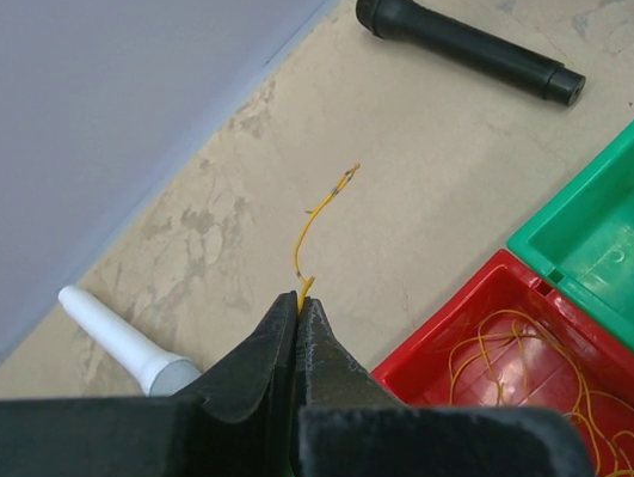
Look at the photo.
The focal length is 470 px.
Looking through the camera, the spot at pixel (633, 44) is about 37.1 cm away.
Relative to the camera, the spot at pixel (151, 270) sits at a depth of 51.2 cm.
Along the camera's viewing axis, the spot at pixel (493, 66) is 39.2 cm out.
